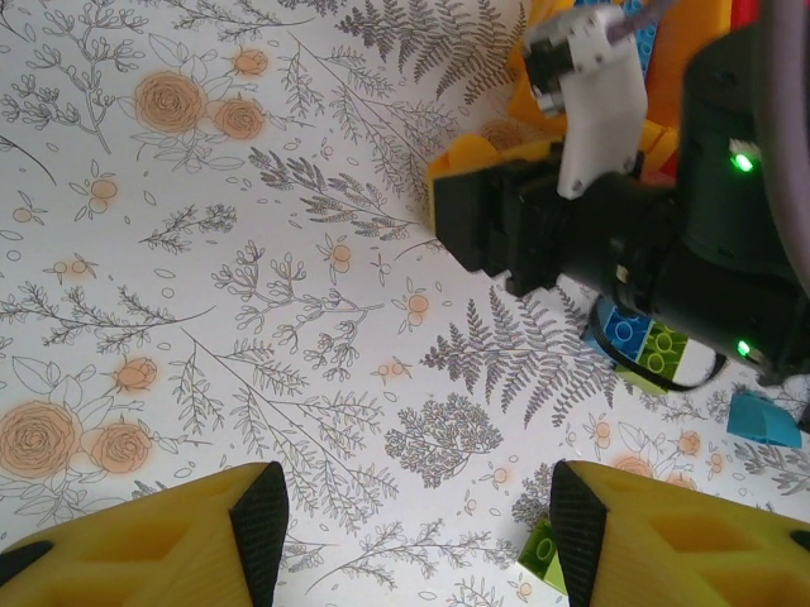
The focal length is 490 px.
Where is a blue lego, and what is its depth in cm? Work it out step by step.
Location: (757, 420)
Endpoints: (760, 443), (772, 403)
Apparent size = √((772 - 760)² + (443 - 403)²) = 42 px
Actual size ≈ 3.1 cm
Depth = focal length · actual size / apparent size = 490 · 3.1 / 42 = 36.2 cm
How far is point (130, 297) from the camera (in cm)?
27.5
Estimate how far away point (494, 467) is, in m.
0.315
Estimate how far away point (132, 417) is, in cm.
26.7
